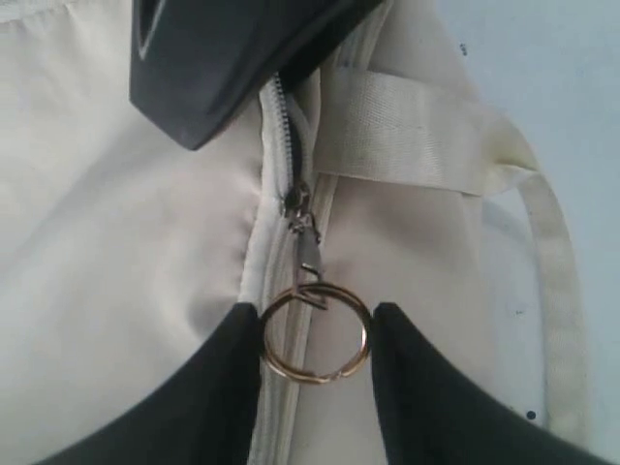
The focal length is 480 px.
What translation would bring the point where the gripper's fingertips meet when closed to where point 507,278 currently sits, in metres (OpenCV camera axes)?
(0.103, 0.004, 0.134)

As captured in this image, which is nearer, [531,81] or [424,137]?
[424,137]

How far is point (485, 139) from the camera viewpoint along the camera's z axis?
0.664 feet

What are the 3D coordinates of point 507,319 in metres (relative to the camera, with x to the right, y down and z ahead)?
(0.104, 0.057, 0.252)

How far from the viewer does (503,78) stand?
26.9 cm

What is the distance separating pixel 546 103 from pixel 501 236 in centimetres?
7.7

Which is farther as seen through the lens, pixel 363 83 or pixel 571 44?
pixel 571 44

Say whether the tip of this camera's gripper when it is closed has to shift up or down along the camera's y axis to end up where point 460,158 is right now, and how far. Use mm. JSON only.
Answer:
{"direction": "up", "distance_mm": 53}

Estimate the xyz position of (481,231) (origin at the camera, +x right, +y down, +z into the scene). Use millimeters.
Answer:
(93, 11, 259)

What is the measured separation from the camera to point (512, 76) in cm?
26.8

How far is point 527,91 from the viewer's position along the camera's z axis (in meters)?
0.265

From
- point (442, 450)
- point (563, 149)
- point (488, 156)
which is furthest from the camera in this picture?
point (563, 149)

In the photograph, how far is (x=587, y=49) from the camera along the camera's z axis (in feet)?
0.854

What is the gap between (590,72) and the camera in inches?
10.18

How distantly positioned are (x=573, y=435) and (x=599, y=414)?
0.017 meters

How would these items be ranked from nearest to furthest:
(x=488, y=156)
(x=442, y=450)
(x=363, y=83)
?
1. (x=442, y=450)
2. (x=363, y=83)
3. (x=488, y=156)

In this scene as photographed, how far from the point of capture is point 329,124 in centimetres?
16.1

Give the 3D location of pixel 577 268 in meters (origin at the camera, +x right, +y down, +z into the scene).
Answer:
(0.139, 0.030, 0.249)

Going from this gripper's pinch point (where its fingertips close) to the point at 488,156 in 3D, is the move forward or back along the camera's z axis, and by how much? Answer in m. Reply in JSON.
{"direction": "forward", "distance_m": 0.091}

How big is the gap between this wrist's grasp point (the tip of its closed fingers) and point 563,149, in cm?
20.3

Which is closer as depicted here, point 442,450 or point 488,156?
point 442,450

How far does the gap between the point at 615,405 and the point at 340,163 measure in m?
0.194

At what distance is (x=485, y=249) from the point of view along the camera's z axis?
25.8 centimetres

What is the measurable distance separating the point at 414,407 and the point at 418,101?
12.2cm

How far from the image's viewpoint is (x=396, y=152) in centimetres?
17.0

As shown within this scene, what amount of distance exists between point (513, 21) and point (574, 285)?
0.486 ft

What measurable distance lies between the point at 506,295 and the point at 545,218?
45 mm
